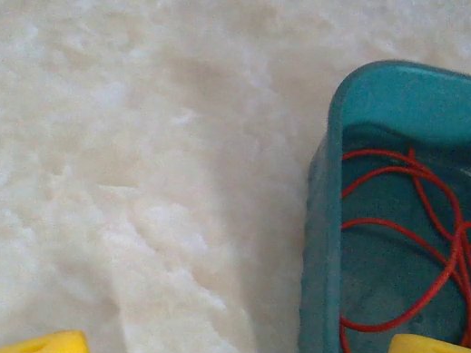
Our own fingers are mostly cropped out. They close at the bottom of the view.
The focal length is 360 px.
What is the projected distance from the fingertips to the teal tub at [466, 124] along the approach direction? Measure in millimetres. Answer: approx. 153 millimetres
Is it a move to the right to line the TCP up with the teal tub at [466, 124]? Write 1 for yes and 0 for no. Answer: 1
